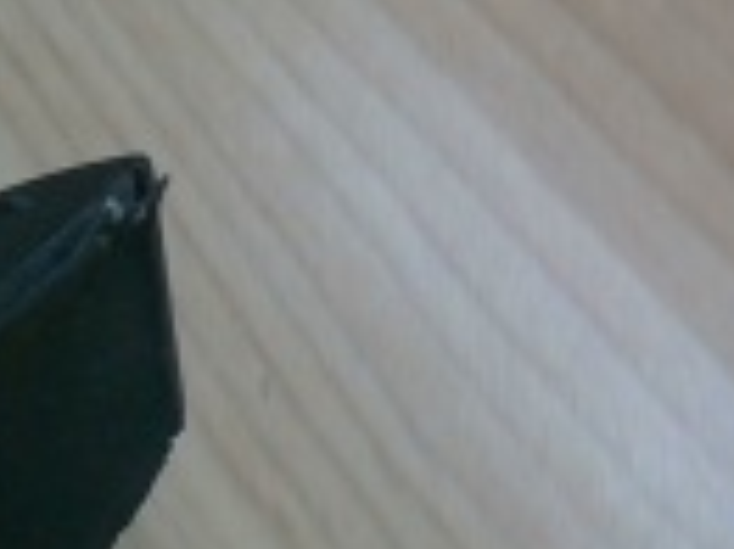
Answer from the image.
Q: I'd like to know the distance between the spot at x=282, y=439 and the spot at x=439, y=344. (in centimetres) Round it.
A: 2 cm
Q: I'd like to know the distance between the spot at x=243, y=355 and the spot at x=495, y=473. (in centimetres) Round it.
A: 4 cm
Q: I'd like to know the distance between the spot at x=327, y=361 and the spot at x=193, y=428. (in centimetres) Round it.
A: 2 cm
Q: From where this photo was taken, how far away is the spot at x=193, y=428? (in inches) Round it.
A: 6 in
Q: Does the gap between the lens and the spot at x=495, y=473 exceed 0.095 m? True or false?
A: true
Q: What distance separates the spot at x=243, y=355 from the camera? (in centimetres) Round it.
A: 17 cm
